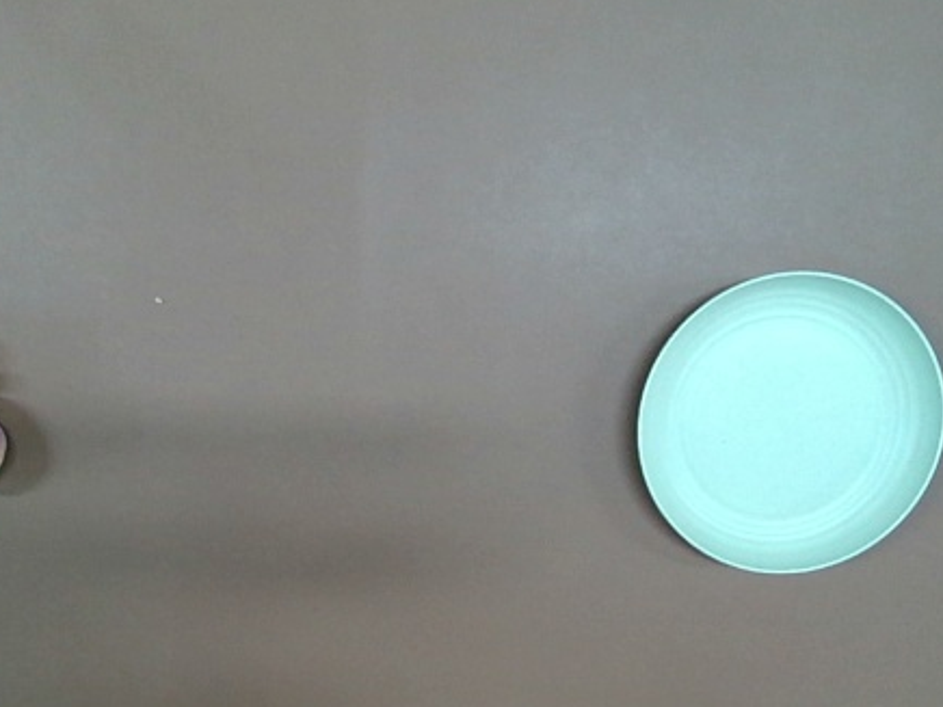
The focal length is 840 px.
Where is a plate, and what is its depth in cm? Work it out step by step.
Position in the image: (794, 394)
Edge pixels: (792, 273), (792, 571)
Apparent size = 571 − 273 = 298 px
True size ≈ 22.3 cm
Depth = focal length × true size / apparent size = 840 × 22.3 / 298 = 62.9 cm
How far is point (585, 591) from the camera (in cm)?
67.0
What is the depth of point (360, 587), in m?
0.679
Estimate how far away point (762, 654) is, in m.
0.673
